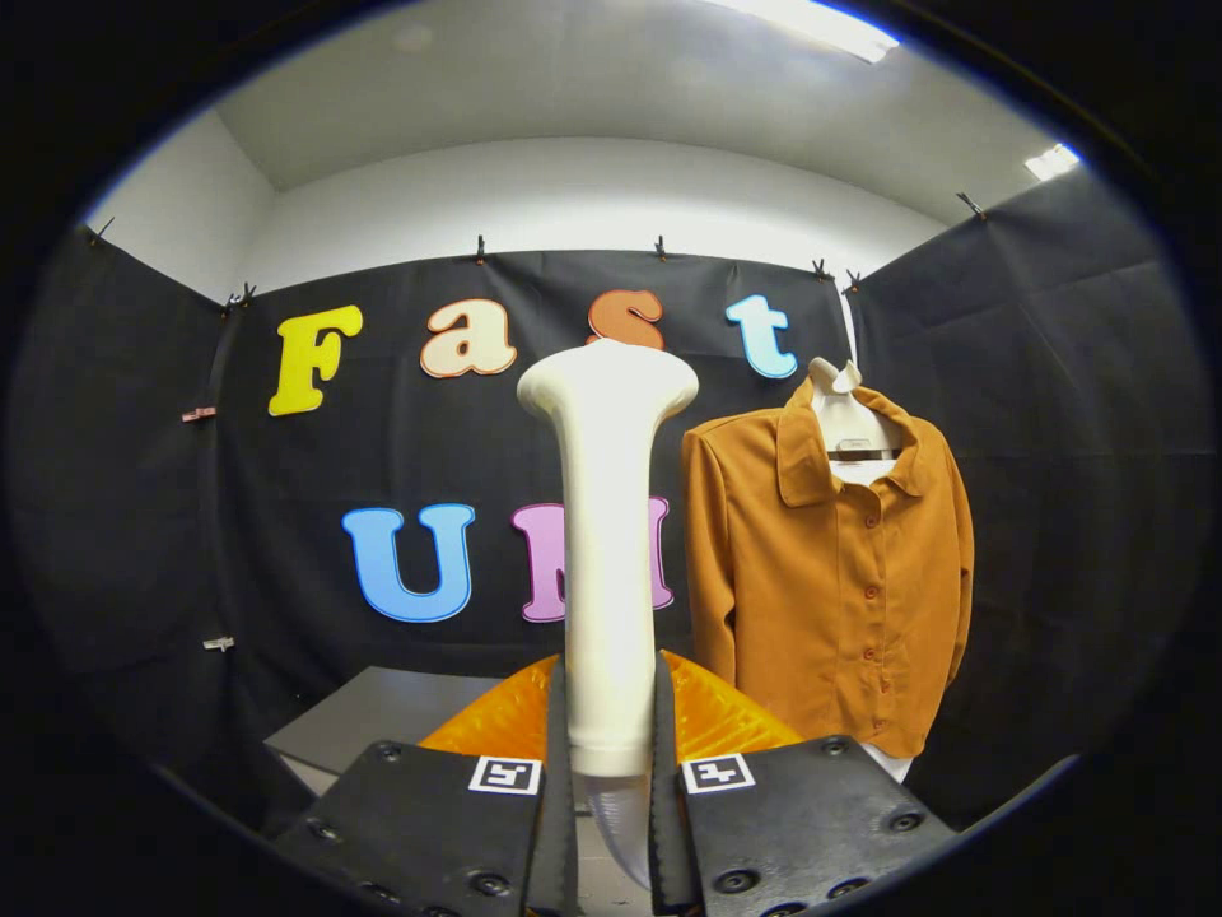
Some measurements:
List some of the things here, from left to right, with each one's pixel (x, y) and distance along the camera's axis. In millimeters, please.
1. yellow letter F: [312, 341], 841 mm
2. blue letter U: [372, 531], 855 mm
3. black curtain: [387, 432], 881 mm
4. orange button-up shirt: [835, 605], 419 mm
5. white mannequin torso: [845, 423], 474 mm

